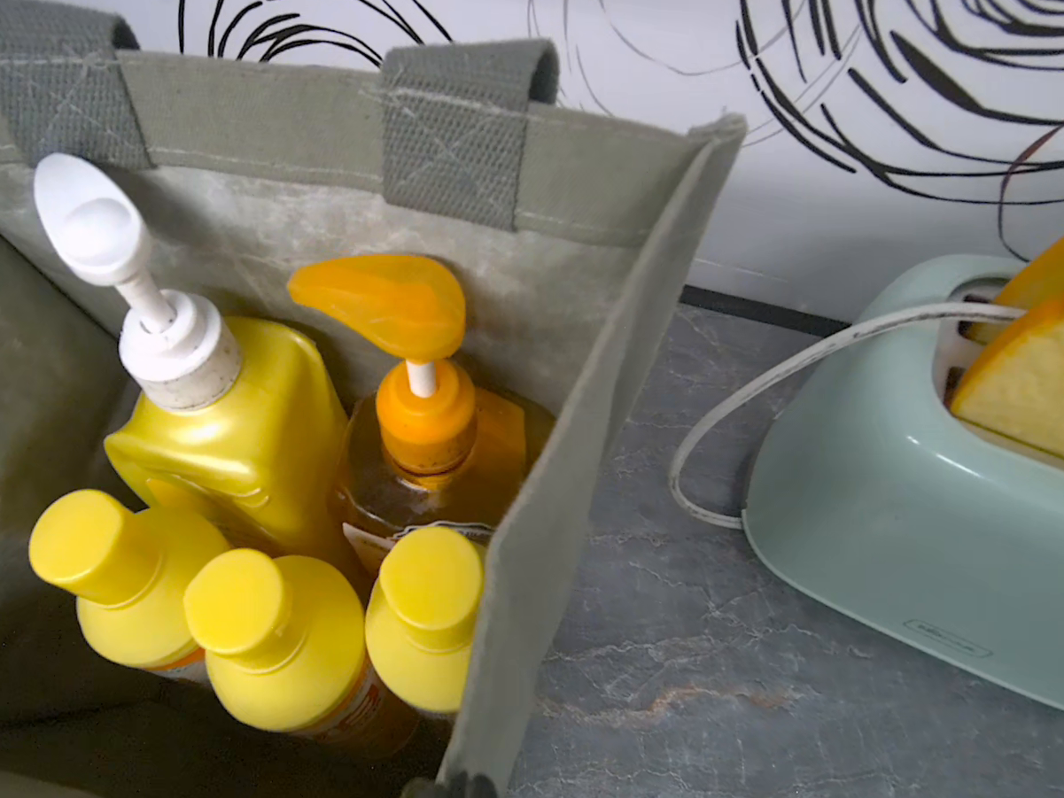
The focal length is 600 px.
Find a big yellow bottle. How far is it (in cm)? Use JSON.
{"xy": [270, 610], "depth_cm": 16.0}
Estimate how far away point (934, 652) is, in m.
0.343
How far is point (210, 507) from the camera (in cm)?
21.9
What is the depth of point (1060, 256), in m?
0.238
